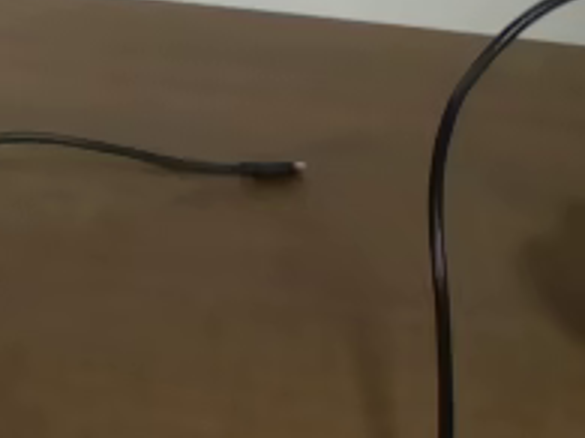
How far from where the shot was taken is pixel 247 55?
563mm

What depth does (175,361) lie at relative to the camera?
0.35 meters

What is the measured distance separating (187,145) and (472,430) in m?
0.20

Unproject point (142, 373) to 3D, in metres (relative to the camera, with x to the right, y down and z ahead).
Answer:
(-0.054, 0.054, 0.348)

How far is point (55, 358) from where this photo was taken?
0.35 meters

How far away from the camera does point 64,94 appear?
0.50 meters

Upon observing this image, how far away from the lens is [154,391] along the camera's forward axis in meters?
0.34

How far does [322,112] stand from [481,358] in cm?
18.7

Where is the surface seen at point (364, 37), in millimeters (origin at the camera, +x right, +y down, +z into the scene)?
(43, -112, 598)

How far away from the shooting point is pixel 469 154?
0.50 meters

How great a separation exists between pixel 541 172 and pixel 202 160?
0.17 metres

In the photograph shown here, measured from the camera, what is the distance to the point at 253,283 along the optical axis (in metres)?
0.40

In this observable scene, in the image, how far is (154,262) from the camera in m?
0.40

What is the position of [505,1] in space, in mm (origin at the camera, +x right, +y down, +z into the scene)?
(131, -135, 604)

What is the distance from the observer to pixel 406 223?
1.447 feet

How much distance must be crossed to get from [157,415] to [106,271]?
0.08 meters
